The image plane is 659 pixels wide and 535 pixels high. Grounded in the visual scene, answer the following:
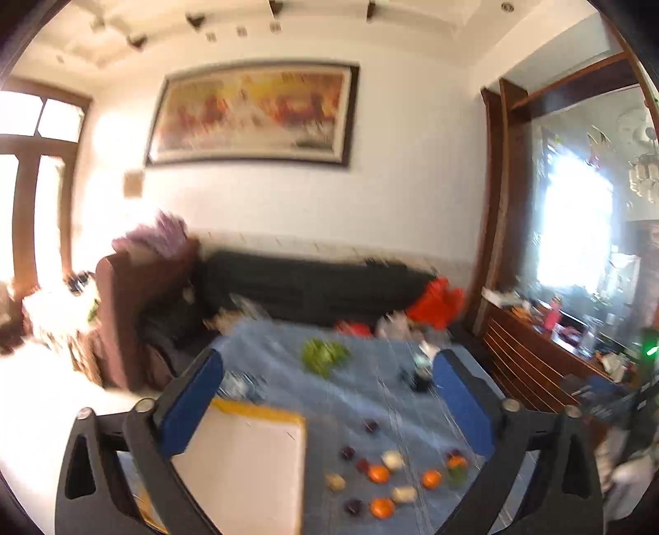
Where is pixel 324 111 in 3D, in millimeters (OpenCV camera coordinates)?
(-32, -1298, 1681)

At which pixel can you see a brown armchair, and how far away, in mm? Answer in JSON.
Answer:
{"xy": [136, 313], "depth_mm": 1151}

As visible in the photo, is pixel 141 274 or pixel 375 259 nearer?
pixel 141 274

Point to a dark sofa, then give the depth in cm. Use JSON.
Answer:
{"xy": [313, 284], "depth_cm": 172.8}

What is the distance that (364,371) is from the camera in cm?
70.6

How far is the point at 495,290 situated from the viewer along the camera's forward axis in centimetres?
141.4

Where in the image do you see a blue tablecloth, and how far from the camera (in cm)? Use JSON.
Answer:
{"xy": [371, 395], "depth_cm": 58.6}

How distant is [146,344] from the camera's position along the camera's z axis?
1207 mm

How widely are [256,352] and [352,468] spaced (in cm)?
46.3

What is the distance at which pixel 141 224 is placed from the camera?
1.33 metres

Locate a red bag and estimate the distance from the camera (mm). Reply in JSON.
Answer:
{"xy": [437, 303], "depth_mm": 1351}

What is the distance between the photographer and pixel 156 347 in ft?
3.95

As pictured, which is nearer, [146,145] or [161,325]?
[161,325]

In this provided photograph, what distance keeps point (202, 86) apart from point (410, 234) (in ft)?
7.49

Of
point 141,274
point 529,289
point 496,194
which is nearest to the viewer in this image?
point 141,274

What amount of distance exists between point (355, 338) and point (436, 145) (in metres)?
1.71

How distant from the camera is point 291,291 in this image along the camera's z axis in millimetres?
1722

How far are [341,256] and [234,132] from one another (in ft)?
4.43

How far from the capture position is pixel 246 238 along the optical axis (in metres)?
1.91

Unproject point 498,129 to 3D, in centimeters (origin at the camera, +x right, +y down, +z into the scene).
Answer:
(132.3, -115.1, 139.3)

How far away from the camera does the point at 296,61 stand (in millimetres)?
1565
